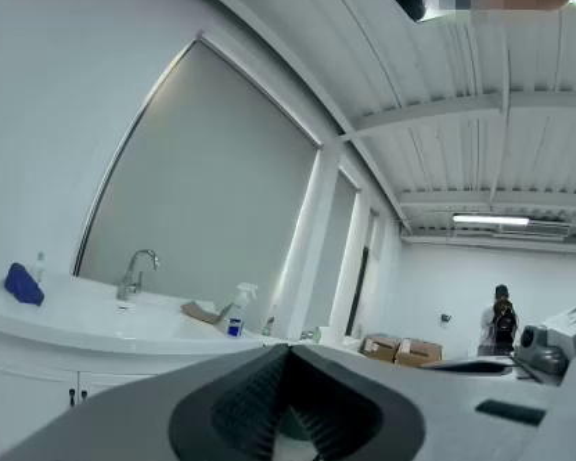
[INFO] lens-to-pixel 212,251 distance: 1.4 m
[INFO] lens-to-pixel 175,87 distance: 1.2 m
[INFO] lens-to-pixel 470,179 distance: 2.6 m
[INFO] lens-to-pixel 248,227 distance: 1.6 m
